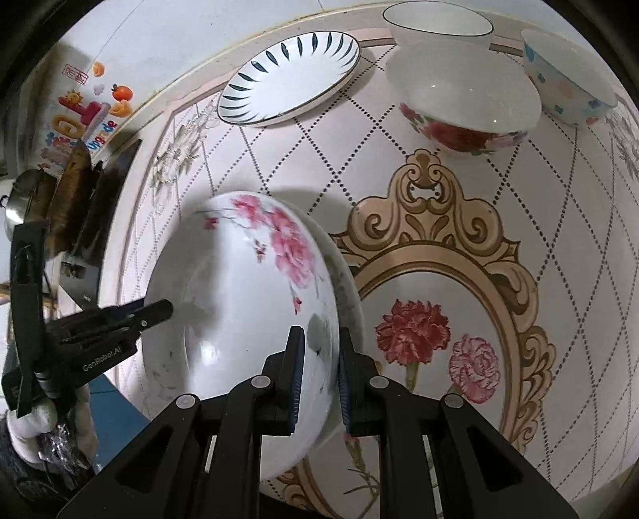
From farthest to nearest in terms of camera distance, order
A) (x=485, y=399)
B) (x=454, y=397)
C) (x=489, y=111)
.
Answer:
1. (x=489, y=111)
2. (x=485, y=399)
3. (x=454, y=397)

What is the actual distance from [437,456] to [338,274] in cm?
10.7

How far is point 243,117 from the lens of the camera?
0.760 ft

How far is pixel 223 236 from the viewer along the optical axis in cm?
17.9

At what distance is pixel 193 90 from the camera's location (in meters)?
0.328

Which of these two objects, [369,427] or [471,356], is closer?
[369,427]

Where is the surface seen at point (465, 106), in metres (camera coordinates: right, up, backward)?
(0.130, 0.148, -0.154)

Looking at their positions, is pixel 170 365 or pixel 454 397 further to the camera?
pixel 170 365

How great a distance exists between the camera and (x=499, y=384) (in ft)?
0.391

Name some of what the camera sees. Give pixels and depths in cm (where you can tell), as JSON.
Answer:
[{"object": "pan", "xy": [67, 187]}, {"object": "pastel-dotted bowl", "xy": [566, 76]}, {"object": "plain white bowl", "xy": [437, 22]}, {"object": "red-flowered bowl", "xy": [467, 100], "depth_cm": 15.4}]

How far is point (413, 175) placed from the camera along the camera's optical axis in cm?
16.4

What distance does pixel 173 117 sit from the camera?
337 mm

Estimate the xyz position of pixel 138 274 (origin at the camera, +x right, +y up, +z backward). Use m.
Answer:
(-0.250, -0.003, -0.277)

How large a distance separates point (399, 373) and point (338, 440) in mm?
68

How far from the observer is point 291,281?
0.156 meters

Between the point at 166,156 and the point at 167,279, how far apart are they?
0.248 meters

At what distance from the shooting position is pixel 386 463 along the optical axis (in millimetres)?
45

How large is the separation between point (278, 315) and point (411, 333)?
0.089m
